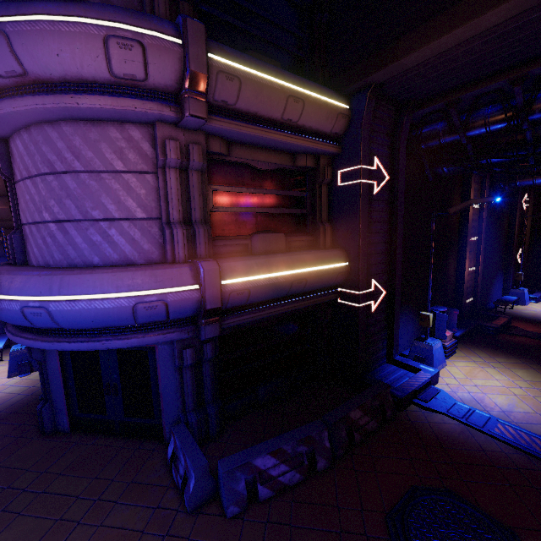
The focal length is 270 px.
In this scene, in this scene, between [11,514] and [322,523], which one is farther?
[11,514]

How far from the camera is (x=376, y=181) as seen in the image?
29.2ft

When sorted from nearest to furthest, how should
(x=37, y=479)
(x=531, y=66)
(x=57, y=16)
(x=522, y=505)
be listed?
(x=57, y=16)
(x=522, y=505)
(x=37, y=479)
(x=531, y=66)

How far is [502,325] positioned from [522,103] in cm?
1050

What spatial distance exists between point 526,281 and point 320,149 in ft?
92.6

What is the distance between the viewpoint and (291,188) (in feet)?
28.2

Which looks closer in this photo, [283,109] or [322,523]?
[322,523]

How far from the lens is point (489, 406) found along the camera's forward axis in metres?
8.01

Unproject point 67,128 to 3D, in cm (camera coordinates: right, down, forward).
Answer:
(-415, -290, 552)

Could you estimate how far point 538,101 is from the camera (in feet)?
24.4

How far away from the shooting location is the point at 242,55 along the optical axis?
5.96 m

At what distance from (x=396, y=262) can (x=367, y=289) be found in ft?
5.46

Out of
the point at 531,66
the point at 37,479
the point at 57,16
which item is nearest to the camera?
the point at 57,16

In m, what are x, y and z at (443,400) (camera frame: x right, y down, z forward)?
(5.24, 3.93, 8.20)

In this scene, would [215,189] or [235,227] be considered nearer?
[215,189]

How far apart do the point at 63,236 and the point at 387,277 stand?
9659mm

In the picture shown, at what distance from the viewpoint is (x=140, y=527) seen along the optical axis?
16.4ft

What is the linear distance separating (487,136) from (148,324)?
1201 cm

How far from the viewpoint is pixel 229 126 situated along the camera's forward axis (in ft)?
20.4

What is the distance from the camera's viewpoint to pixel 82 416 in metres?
7.43

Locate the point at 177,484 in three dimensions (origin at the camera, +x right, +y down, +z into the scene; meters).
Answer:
(-1.96, 4.53, 5.71)

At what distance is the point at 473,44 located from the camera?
6031 millimetres

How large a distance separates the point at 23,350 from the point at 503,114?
18792 millimetres
